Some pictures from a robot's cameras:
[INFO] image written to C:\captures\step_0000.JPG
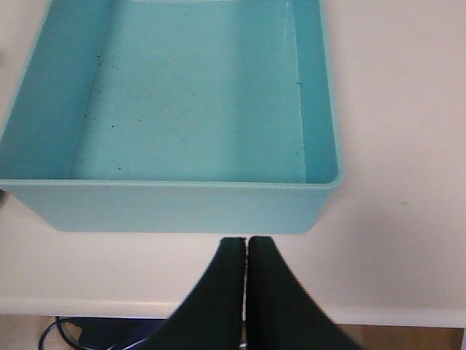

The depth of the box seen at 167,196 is 0.31 meters.
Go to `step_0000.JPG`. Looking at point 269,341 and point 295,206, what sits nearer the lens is point 269,341.
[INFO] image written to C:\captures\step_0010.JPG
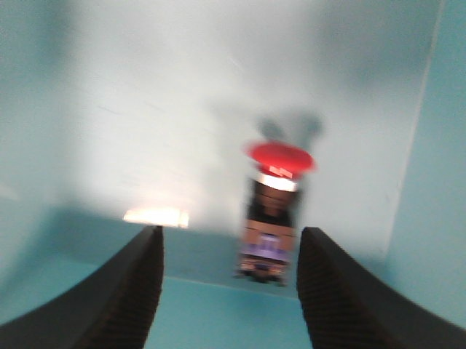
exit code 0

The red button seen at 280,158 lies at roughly 0.19 meters from the camera.
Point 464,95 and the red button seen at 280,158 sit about 0.10 meters from each other.
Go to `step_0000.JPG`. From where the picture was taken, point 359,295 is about 0.36 meters away.
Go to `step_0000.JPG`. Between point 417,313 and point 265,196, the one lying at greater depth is point 417,313.
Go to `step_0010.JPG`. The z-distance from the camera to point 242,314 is 0.24 meters.
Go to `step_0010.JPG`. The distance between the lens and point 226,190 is 0.24 meters.
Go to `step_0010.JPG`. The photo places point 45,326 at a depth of 0.06 meters.
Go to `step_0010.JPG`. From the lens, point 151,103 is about 0.23 meters away.
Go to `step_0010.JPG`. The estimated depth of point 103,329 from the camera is 0.07 meters.
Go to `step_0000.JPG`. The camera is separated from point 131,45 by 0.49 meters.
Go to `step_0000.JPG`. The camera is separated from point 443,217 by 0.40 meters.
